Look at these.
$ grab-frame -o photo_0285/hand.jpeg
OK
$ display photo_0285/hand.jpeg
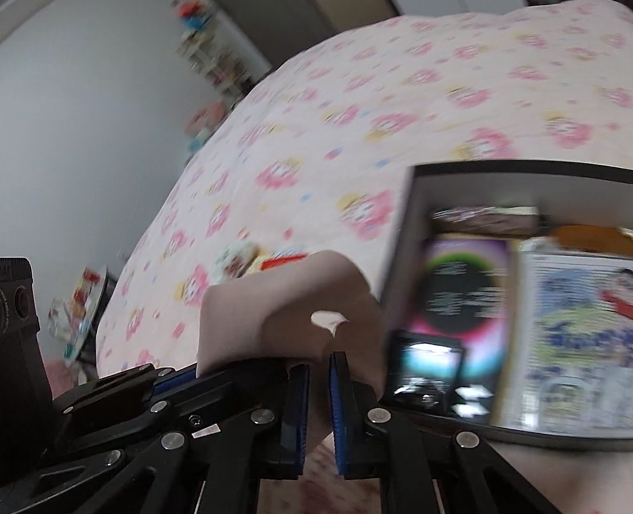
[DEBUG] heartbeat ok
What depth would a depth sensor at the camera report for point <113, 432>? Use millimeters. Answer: 58
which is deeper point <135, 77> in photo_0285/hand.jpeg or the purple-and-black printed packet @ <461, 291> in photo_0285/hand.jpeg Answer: point <135, 77> in photo_0285/hand.jpeg
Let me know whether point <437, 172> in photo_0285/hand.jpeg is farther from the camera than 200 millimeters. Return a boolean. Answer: True
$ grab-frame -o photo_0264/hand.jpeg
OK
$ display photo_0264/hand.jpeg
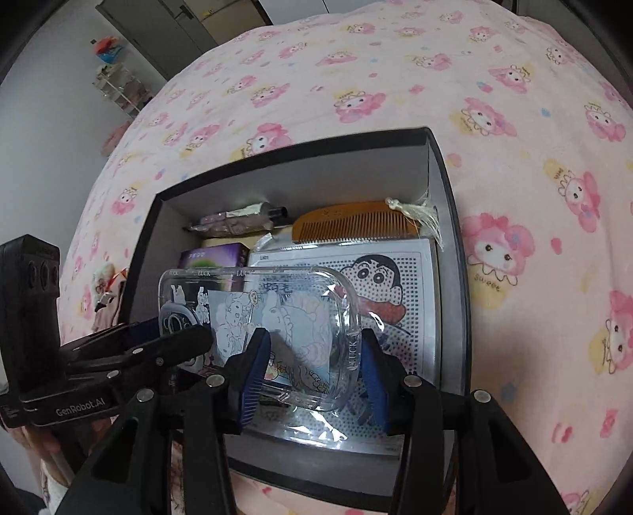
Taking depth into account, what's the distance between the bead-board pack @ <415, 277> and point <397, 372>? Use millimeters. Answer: 111
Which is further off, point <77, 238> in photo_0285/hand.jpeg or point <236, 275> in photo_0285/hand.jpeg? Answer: point <77, 238> in photo_0285/hand.jpeg
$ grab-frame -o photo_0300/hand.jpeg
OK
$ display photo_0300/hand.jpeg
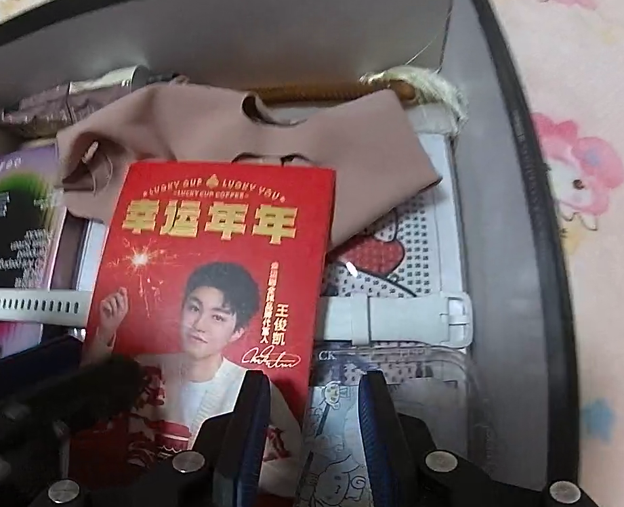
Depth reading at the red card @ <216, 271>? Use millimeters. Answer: 149
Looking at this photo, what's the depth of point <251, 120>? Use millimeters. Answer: 170
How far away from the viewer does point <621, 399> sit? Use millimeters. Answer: 148
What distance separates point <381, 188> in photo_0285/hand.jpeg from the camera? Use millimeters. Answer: 429
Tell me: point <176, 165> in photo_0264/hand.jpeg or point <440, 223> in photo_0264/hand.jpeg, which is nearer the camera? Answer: point <440, 223> in photo_0264/hand.jpeg
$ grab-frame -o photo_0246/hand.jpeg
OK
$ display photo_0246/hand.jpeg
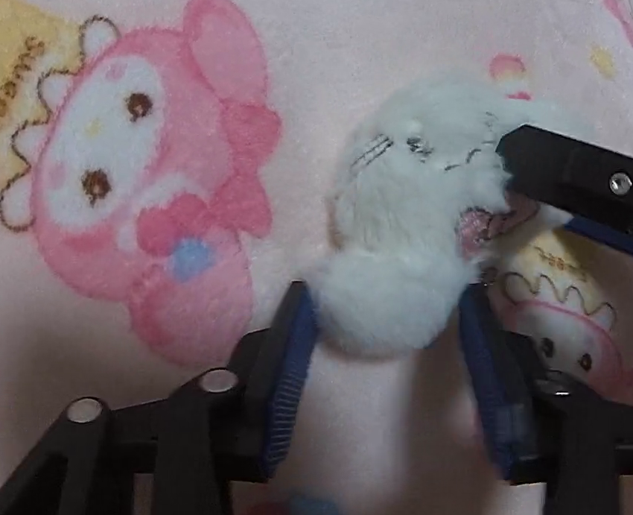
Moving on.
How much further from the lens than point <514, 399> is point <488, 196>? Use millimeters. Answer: 36
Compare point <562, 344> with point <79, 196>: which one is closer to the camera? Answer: point <79, 196>
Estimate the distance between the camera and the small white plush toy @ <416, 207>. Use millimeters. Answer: 110
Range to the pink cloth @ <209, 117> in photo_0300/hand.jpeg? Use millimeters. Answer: 169
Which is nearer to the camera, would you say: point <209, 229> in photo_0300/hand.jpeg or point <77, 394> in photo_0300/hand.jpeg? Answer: point <77, 394> in photo_0300/hand.jpeg
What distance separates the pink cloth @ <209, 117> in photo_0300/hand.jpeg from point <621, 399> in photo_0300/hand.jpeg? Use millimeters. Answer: 229
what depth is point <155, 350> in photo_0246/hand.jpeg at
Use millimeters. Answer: 96
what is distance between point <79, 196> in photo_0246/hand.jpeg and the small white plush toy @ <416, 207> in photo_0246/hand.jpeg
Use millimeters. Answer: 80
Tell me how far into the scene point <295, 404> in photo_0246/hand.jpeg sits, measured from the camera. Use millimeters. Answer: 95
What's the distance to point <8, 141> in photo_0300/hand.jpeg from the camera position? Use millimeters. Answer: 235
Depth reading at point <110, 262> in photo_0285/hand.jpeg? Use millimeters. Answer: 1650
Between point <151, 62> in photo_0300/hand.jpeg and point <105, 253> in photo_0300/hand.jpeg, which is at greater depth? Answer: point <151, 62> in photo_0300/hand.jpeg
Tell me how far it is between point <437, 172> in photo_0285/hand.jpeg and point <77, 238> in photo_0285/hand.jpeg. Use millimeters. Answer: 2095
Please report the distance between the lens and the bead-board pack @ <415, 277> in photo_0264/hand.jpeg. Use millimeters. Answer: 178
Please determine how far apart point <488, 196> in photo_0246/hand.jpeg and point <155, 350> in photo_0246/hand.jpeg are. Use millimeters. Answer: 89
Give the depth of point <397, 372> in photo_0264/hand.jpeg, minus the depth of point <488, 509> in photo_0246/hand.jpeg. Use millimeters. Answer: -34
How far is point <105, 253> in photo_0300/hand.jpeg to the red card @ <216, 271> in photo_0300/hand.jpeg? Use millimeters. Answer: 49
